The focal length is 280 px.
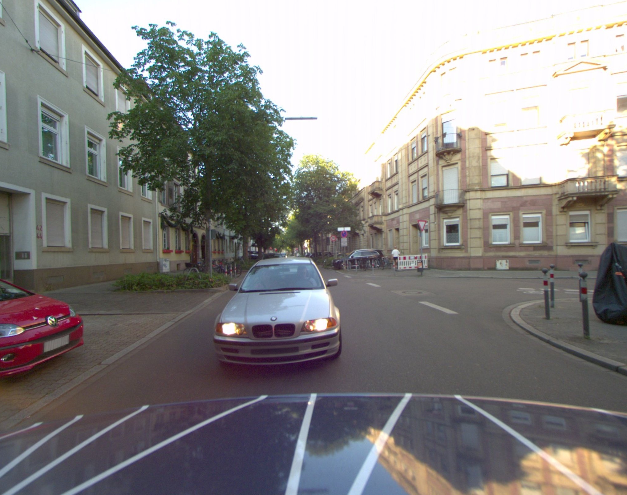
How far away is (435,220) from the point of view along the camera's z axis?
1947cm

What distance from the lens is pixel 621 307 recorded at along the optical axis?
5078 millimetres

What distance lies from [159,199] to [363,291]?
57.2 ft

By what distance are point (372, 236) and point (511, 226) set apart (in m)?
18.2

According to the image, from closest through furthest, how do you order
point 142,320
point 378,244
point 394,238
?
point 142,320, point 394,238, point 378,244

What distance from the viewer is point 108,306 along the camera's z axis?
350 inches

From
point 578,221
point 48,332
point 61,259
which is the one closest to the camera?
point 48,332

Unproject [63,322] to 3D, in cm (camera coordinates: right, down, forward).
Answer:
(-364, 110, 408)

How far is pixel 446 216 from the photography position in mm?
18626

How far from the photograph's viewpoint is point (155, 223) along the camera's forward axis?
2013 centimetres

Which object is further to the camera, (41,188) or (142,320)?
(41,188)

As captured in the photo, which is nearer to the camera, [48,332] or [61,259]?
[48,332]

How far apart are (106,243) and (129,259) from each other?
89.9 inches

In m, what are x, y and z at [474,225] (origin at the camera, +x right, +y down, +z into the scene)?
(10.21, -1.39, 17.72)

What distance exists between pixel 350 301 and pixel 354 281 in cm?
663

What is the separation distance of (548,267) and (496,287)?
8219mm

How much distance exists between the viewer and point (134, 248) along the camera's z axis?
17.3 meters

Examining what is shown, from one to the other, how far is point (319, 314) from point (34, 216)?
1259 centimetres

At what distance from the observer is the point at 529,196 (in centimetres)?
1701

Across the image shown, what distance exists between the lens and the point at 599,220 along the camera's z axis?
624 inches

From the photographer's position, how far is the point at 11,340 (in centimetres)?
330

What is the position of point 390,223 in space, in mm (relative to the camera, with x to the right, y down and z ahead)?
(7795, -2368, 28032)
